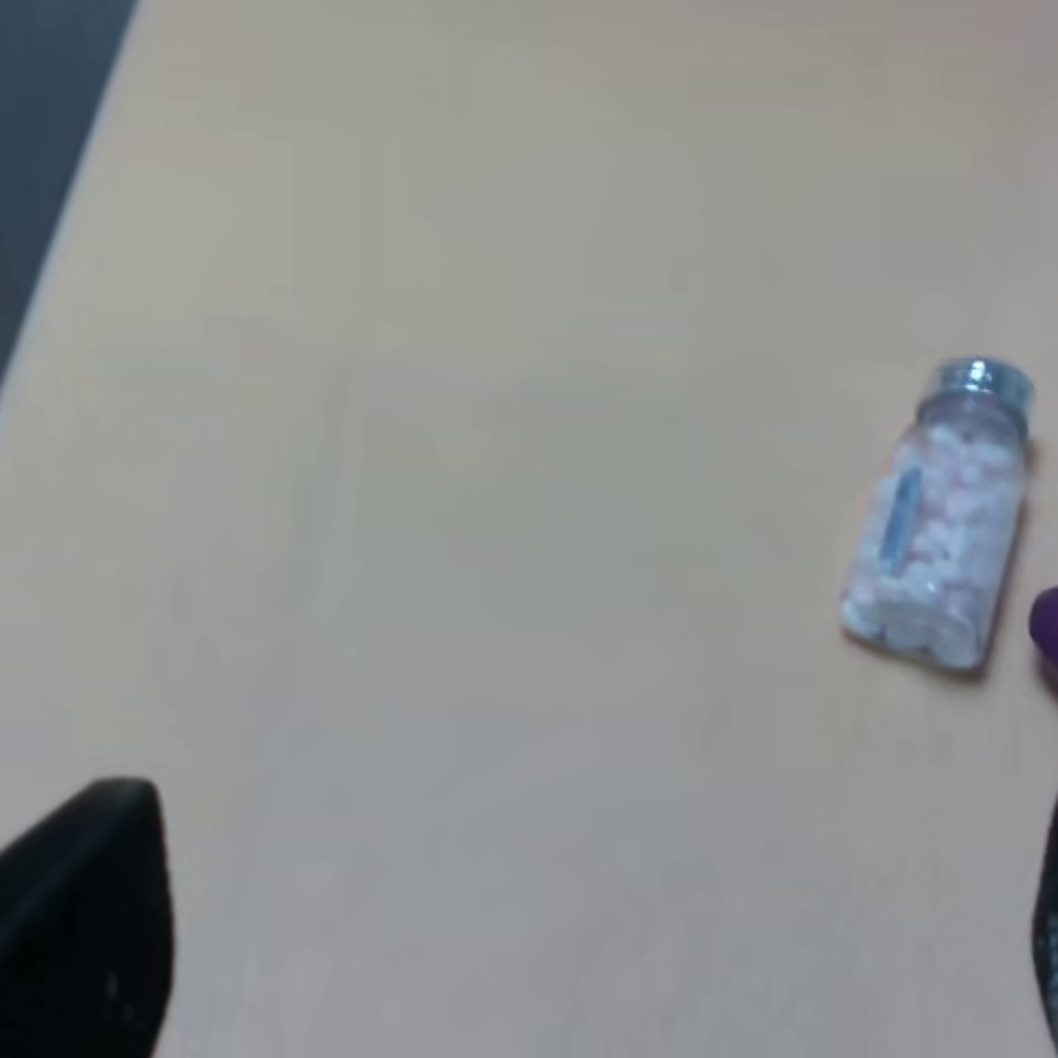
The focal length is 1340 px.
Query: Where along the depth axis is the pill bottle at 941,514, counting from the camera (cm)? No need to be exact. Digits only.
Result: 38
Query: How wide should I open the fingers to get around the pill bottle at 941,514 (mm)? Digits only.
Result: 41
